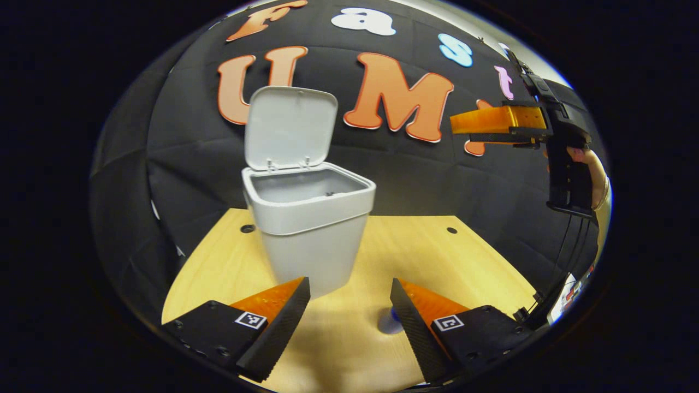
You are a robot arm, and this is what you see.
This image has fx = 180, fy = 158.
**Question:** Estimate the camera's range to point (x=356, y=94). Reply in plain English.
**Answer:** I'd estimate 16.9 inches.

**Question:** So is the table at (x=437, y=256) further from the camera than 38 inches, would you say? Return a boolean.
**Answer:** false

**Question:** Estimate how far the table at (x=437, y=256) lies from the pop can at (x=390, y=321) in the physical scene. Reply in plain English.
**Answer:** Around 14.2 inches.

